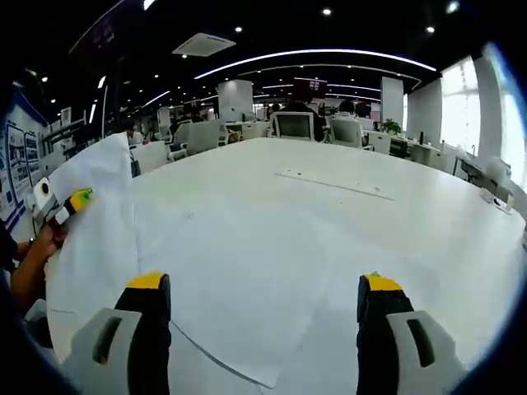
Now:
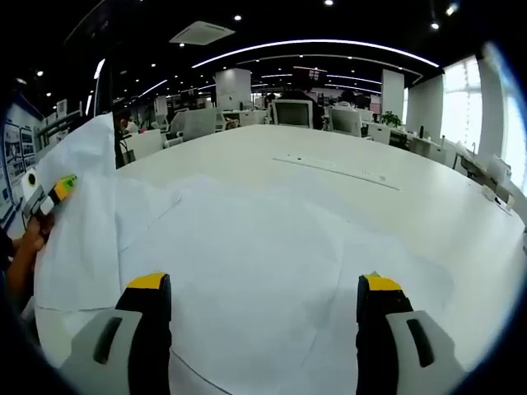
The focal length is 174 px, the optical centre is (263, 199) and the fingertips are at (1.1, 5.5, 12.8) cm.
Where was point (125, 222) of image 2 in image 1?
[140, 234]
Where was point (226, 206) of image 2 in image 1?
[232, 220]
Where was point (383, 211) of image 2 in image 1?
[377, 222]
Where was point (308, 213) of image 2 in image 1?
[307, 226]
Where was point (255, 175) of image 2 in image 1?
[259, 191]
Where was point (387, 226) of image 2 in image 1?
[380, 236]
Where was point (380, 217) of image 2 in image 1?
[374, 228]
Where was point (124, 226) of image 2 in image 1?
[140, 238]
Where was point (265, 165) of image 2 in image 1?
[267, 181]
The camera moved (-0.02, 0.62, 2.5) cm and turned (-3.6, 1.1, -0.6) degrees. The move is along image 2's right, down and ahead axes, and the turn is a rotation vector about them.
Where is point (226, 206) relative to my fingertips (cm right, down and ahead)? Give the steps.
In image 1: (232, 220)
Lens distortion: small
With the camera's turn undone = (232, 220) rotated by (3.6, -1.1, 0.6) degrees = (229, 209)
Parallax in x = 229 - 226 = 3 px, too small to triangulate
Estimated depth ≈ 22.7 cm
Right of the camera ≈ -5.0 cm
Down from the camera ≈ 1.0 cm
Offset = (right, down, depth) - fingertips = (-5.0, 1.0, 22.7) - (1.1, 5.5, 12.8) = (-6.1, -4.5, 9.9) cm
If I closed now, would that point be between the fingertips? no
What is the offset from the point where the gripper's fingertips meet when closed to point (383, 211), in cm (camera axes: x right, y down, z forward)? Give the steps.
In image 1: (377, 222)
Lens distortion: too large to triangulate
Estimated depth ≈ 20.8 cm
Right of the camera ≈ 17.3 cm
Down from the camera ≈ 1.8 cm
Offset = (right, down, depth) - fingertips = (17.3, 1.8, 20.8) - (1.1, 5.5, 12.8) = (16.2, -3.7, 8.0) cm
If I closed now, would that point be between the fingertips? no
